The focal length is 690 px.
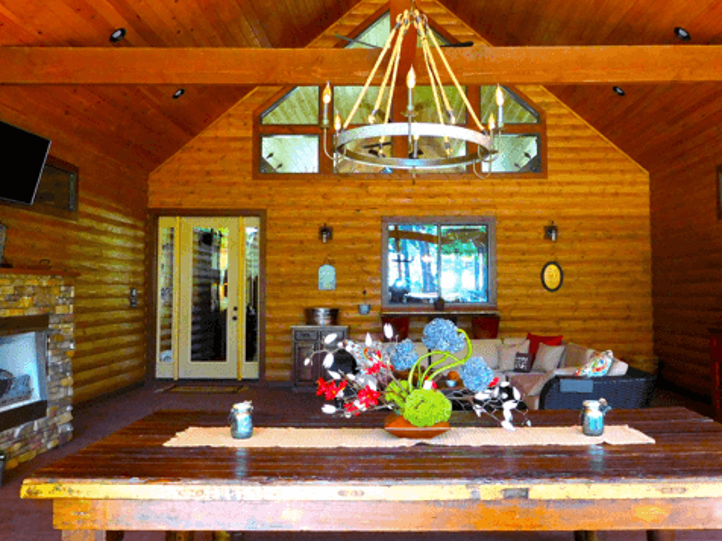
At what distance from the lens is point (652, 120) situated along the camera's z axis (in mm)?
7431

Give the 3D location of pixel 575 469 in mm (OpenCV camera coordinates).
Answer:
(630, 582, 2003)

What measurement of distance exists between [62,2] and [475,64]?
10.1 feet

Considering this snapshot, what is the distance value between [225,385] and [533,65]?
18.9 feet

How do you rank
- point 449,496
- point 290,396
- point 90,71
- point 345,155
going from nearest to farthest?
point 449,496, point 345,155, point 90,71, point 290,396

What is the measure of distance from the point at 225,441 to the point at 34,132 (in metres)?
4.97

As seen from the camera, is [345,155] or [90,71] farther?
[90,71]

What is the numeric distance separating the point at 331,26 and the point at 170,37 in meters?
3.16

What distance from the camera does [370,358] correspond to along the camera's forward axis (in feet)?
8.22

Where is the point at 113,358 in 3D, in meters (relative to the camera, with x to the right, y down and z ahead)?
(-2.86, 1.01, 8.17)

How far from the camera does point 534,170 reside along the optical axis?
893 centimetres

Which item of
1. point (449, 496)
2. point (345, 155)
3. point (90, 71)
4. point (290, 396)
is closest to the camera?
point (449, 496)

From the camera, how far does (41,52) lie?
5296 millimetres

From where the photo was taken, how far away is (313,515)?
1948 millimetres

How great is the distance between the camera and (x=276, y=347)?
9.07 m

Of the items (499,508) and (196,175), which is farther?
(196,175)

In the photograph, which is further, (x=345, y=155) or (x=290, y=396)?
(x=290, y=396)

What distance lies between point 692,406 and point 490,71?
14.2ft

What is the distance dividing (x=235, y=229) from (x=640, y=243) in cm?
538

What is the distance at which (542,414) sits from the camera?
2.91 metres

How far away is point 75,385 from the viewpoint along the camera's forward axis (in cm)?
718

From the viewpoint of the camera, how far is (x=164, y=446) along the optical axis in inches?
94.0

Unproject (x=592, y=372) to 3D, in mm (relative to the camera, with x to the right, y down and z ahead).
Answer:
(1609, 706, 4723)
